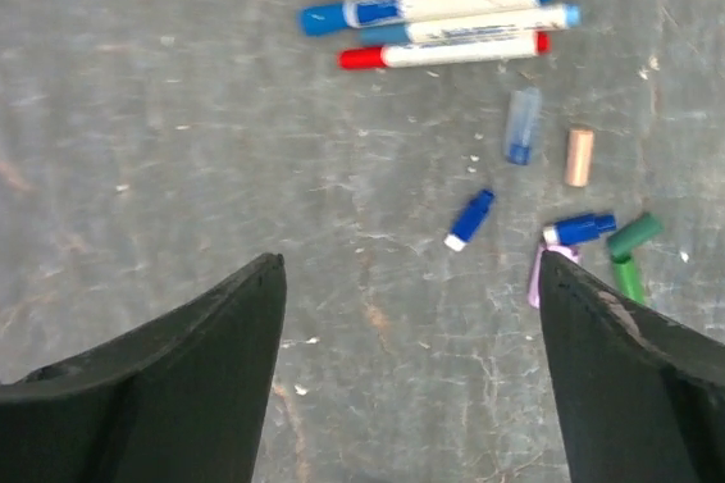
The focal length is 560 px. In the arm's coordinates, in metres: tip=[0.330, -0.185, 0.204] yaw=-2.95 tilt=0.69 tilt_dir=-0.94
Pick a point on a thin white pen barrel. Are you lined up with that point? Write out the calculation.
Thin white pen barrel: at (515, 46)
Where the gripper would land if lowered vertically: (517, 144)
Gap right in the image ≈ -0.003 m
Gap up in the image ≈ 0.054 m
Image right, in the arm's axes = (cos(yaw), sin(yaw)) = (cos(-2.95), sin(-2.95)) = (-0.982, -0.190)
Image up, in the arm's axes = (-sin(yaw), cos(yaw)) = (0.190, -0.982)
Move = gap right × image right + gap up × image up = -0.003 × (-0.982, -0.190) + 0.054 × (0.190, -0.982) = (0.013, -0.052) m
Goal = tip + move = (0.330, -0.185) + (0.013, -0.052) = (0.343, -0.237) m
Length of the move = √(0.013² + (-0.052)²) = 0.054 m
Lined up (within 0.02 m)? 0.054 ≥ 0.02, so no
